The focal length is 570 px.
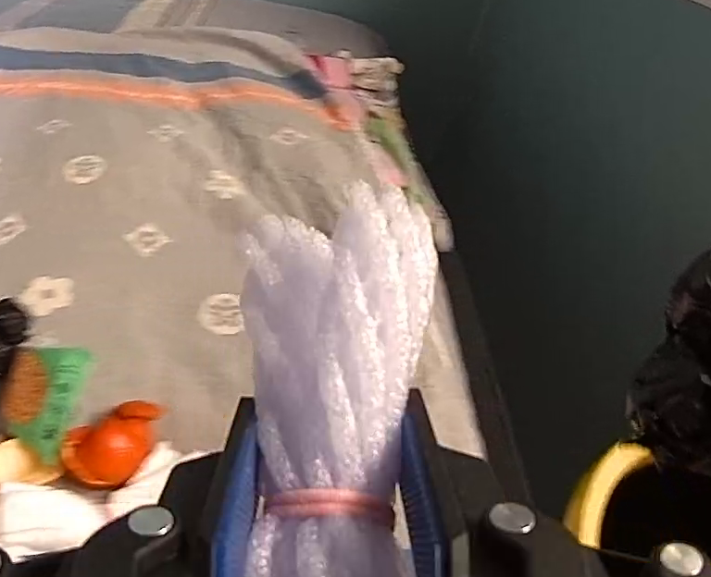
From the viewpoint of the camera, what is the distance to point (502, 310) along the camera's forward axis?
1.237 metres

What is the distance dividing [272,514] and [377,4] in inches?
67.26

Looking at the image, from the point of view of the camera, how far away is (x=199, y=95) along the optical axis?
756 mm

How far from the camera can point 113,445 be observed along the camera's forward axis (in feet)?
1.047

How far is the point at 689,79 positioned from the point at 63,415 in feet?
2.834

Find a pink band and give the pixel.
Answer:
(324, 504)

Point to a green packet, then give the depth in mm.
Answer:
(54, 392), 317 mm

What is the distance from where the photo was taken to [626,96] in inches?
33.80

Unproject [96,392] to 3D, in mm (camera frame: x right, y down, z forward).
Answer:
(-190, 78, 385)

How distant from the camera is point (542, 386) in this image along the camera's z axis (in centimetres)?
101.7

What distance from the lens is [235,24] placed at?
49.43 inches

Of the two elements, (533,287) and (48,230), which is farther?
(533,287)

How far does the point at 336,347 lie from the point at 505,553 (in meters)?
0.050

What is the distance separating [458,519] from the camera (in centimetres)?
8.0

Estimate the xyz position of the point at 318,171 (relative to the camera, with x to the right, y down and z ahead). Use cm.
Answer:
(-4.1, -13.4, 64.1)

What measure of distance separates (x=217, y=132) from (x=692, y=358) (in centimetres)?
63.7

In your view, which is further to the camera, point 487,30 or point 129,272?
point 487,30

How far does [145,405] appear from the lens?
354mm

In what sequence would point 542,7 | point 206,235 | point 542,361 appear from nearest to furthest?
point 206,235 < point 542,361 < point 542,7
